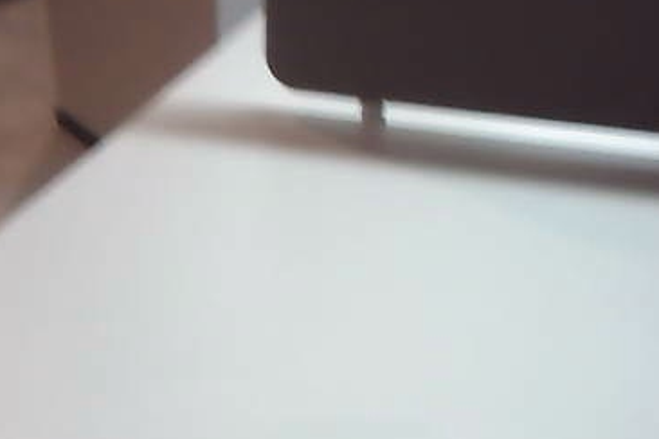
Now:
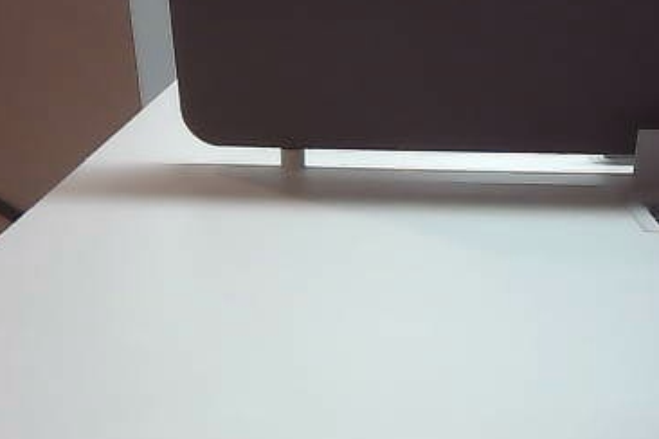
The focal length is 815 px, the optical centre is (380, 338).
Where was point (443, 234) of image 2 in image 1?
[522, 211]
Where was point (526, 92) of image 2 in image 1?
[625, 69]
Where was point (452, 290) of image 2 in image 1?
[528, 272]
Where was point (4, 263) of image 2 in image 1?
[80, 196]
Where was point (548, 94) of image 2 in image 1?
[648, 73]
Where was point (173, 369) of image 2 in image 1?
[241, 326]
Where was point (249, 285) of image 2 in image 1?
[321, 245]
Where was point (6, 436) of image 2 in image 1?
[75, 378]
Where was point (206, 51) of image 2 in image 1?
out of view
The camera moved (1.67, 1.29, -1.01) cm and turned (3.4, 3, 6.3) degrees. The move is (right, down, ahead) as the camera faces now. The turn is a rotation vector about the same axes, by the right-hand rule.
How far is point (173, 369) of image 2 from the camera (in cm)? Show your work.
Same point in image 1: (241, 326)
Lens distortion: small
Without the rotation = (241, 326) rotated by (-3.4, -3, -6.3) degrees = (199, 392)
Disparity in x = 199 - 173 = 26 px
Pixels from centre = 199 - 380 = -181 px
Depth = (focal length * move right - pixels from centre * move ahead) / disparity = (815 * 1.67 - (-181) * (-1.01)) / 26 = (1361.05 - 182.81) / 26 = 1178.24 / 26 = 45.3 cm
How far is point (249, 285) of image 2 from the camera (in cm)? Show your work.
Same point in image 1: (321, 245)
Lens distortion: small
Without the rotation = (321, 245) rotated by (-3.4, -3, -6.3) degrees = (271, 303)
Disparity in x = 271 - 249 = 22 px
Pixels from centre = 271 - 380 = -109 px
Depth = (focal length * move right - pixels from centre * move ahead) / disparity = (815 * 1.67 - (-109) * (-1.01)) / 22 = (1361.05 - 110.09) / 22 = 1250.96 / 22 = 56.9 cm
